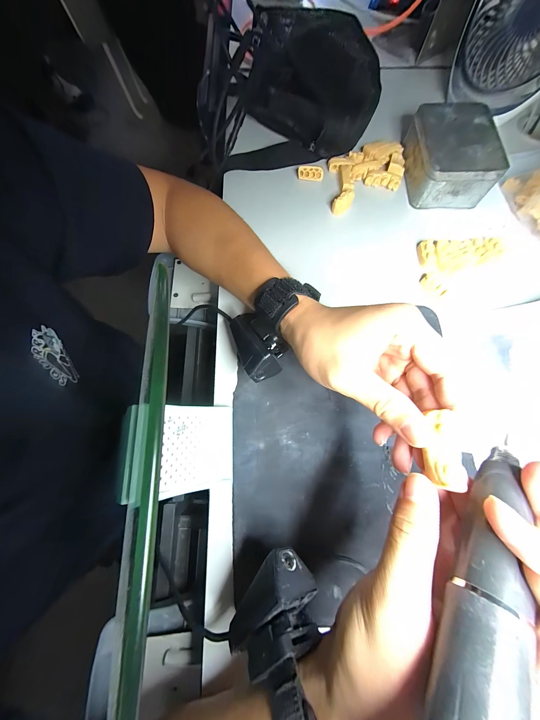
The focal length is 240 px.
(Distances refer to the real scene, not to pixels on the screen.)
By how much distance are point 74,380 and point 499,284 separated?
477 millimetres

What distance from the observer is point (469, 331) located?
0.277 meters

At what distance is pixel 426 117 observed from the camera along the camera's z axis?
314 millimetres

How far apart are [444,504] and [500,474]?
0.120 ft

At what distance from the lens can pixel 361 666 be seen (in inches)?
4.27

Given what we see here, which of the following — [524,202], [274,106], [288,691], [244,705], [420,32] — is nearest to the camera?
[288,691]

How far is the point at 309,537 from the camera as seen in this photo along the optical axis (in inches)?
8.76

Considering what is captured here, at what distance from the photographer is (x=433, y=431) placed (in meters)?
0.131

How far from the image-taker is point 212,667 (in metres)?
0.199

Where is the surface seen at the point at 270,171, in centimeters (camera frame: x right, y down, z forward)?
(0.1, -27.8, 35.5)

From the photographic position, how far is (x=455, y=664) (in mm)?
88

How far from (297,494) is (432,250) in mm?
327

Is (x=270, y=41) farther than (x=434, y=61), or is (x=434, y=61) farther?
(x=434, y=61)

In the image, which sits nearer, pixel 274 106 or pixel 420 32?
pixel 274 106

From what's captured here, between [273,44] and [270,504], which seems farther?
[273,44]

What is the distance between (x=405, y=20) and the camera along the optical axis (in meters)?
0.415

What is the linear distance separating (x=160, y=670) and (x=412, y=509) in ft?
1.103

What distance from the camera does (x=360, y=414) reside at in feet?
0.838

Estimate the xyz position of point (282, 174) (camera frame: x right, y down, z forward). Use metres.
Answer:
(0.018, -0.277, 0.358)

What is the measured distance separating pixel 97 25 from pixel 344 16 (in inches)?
36.45

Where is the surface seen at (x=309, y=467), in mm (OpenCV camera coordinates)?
(40, 108, 242)

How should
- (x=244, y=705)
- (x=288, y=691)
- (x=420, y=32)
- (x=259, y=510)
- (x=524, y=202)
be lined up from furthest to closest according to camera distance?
(x=420, y=32)
(x=524, y=202)
(x=259, y=510)
(x=244, y=705)
(x=288, y=691)

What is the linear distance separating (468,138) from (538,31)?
0.165 metres
